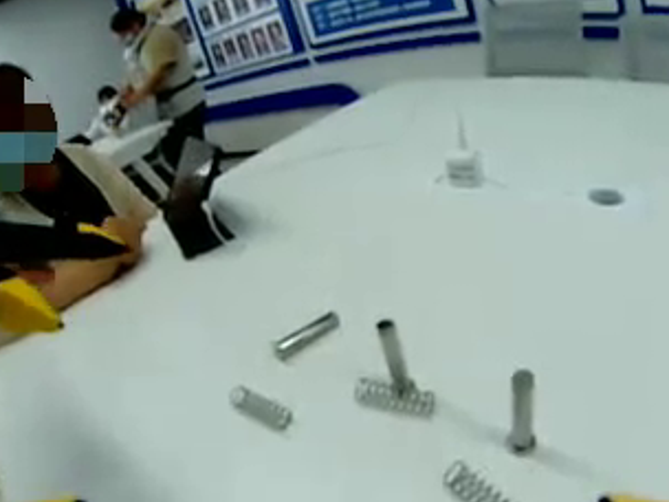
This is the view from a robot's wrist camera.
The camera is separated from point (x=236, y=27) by 3085 mm.
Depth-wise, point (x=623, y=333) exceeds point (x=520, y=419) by 59 mm.
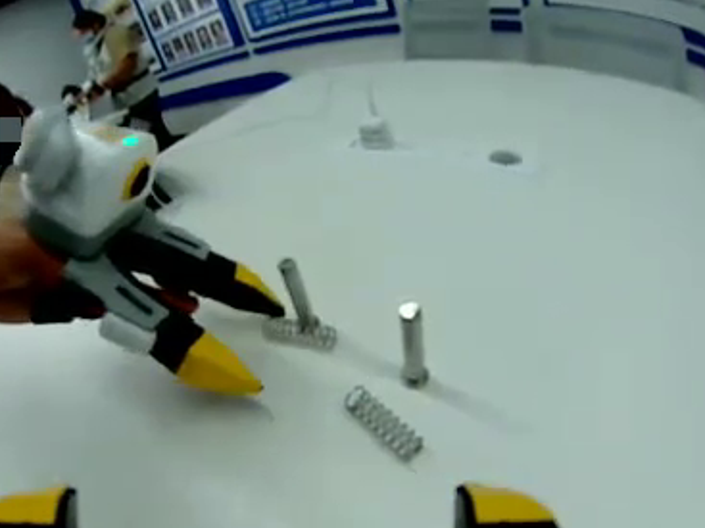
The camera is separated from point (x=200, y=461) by 209 mm.
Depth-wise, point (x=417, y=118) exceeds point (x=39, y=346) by 265 mm.
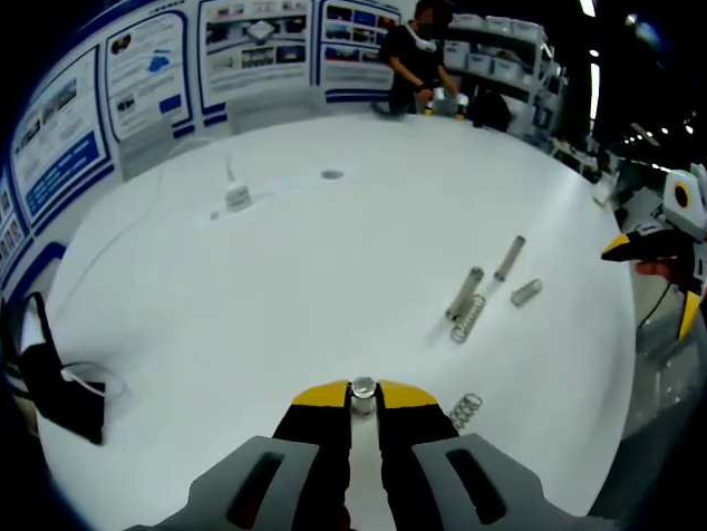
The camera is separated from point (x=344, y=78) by 1728 mm.
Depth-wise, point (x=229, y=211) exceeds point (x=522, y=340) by 135 mm.
